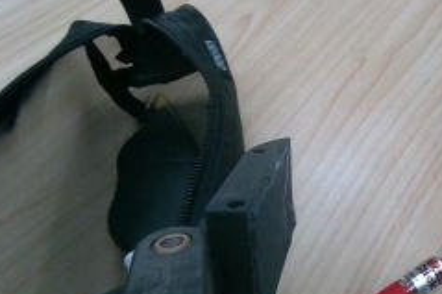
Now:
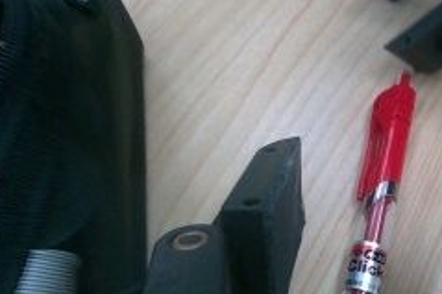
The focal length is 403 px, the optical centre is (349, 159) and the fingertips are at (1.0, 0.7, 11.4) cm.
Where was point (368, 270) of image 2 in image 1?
[426, 278]
